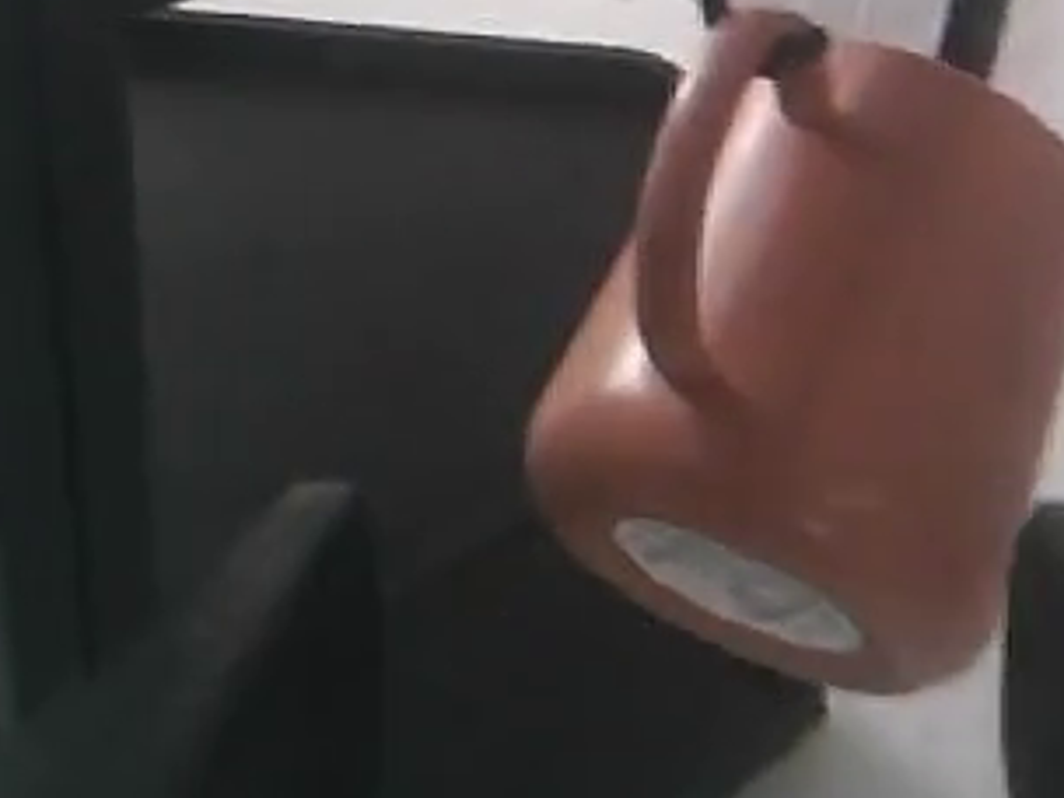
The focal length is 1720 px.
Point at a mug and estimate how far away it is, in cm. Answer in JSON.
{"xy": [785, 446], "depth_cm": 28.2}
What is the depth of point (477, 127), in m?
0.444
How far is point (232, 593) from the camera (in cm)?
9.7
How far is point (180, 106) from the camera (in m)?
0.428
